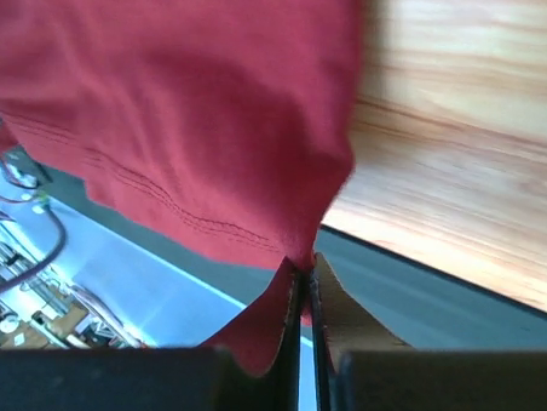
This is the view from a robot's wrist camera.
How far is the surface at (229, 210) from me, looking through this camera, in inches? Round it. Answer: 6 inches
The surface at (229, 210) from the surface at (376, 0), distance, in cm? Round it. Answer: 8 centimeters
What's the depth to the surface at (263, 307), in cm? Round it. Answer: 10 centimeters
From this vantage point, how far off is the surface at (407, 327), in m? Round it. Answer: 0.21 meters
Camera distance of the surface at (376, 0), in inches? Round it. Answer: 4 inches
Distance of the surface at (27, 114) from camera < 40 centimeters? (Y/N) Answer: Y
